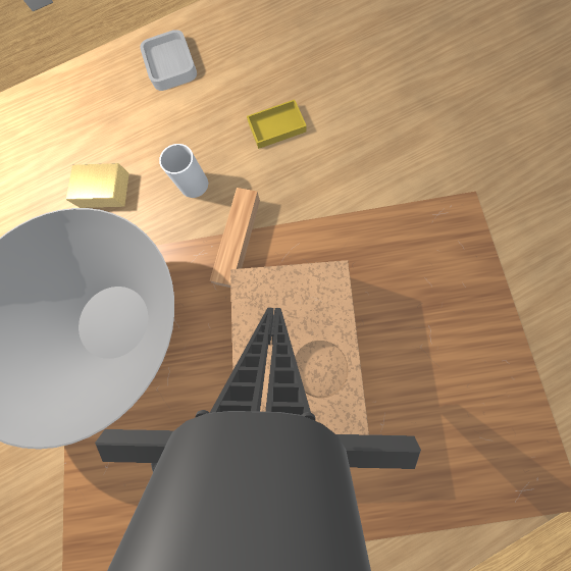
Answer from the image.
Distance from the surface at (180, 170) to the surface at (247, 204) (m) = 0.101
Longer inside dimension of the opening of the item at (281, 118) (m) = 0.062
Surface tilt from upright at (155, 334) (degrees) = 45
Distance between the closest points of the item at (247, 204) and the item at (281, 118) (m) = 0.071
